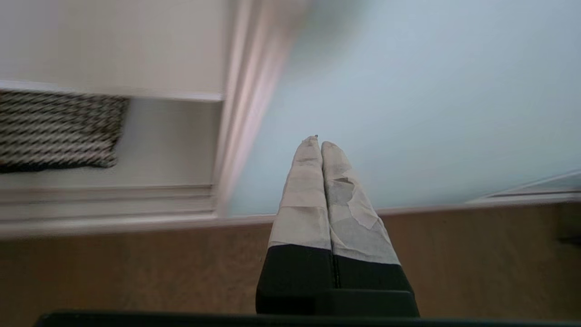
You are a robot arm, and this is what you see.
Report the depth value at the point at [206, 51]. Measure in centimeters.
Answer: 41.3 cm
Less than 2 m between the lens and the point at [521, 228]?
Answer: yes
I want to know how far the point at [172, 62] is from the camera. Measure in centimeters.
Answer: 39.2 cm
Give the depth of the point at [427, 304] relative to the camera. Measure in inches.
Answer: 39.8 in
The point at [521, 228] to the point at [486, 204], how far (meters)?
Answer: 0.191 m
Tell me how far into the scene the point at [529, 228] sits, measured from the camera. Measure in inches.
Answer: 50.9 in
